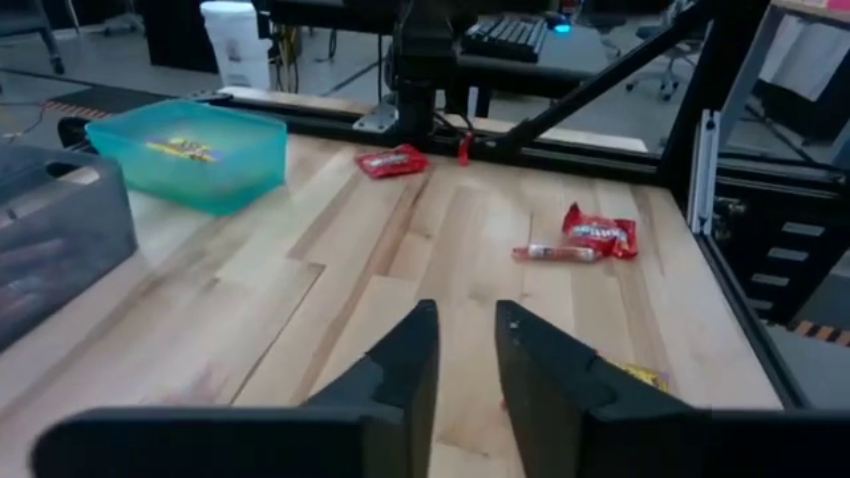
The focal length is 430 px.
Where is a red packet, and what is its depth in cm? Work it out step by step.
Position in the image: (400, 161)
Edges: (362, 168), (426, 155)
Span in pixels = √((426 - 362)² + (168 - 155)²) = 65 px
Physical span ≈ 8.9 cm
Distance from the camera = focal length × physical span / span in pixels = 430 × 8.9 / 65 = 58.9 cm
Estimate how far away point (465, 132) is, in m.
0.61
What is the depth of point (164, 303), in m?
0.34
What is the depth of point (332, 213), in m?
0.47
